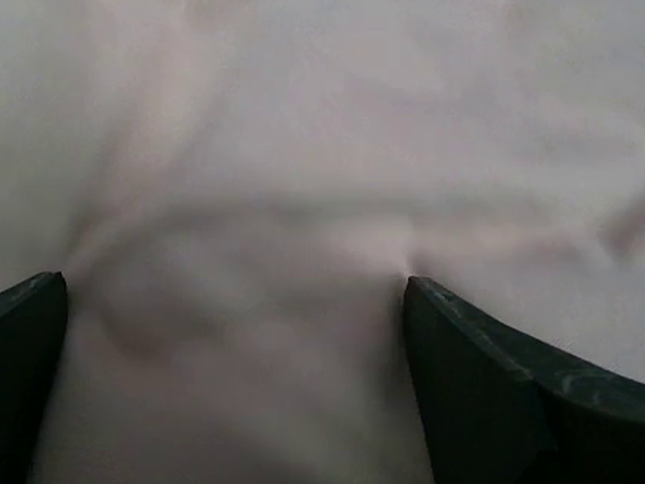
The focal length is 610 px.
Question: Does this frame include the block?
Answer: no

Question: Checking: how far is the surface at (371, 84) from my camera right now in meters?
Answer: 0.144

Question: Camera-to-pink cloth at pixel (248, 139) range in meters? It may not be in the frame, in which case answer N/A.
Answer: 0.130

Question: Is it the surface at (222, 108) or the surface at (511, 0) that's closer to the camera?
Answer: surface at (222, 108)

